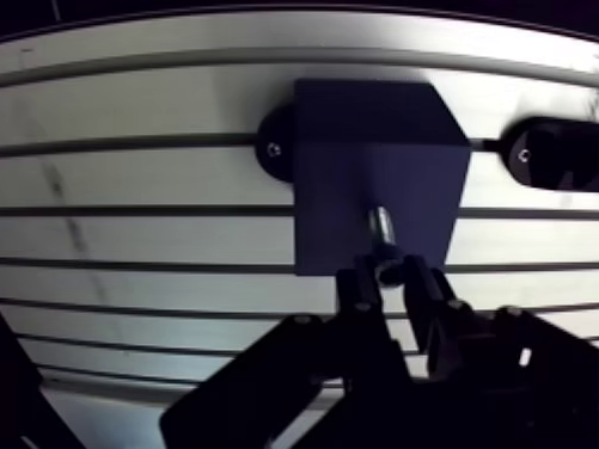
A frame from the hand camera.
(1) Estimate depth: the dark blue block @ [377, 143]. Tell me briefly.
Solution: About 0.179 m from the camera.
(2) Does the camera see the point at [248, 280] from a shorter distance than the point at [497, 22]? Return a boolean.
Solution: false
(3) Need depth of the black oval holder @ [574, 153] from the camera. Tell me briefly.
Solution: About 0.229 m.
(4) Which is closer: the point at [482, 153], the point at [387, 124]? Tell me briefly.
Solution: That's the point at [387, 124].
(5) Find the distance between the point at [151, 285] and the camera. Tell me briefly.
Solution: Close to 0.333 m.
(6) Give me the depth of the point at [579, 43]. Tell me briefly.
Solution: 0.211 m, roughly.
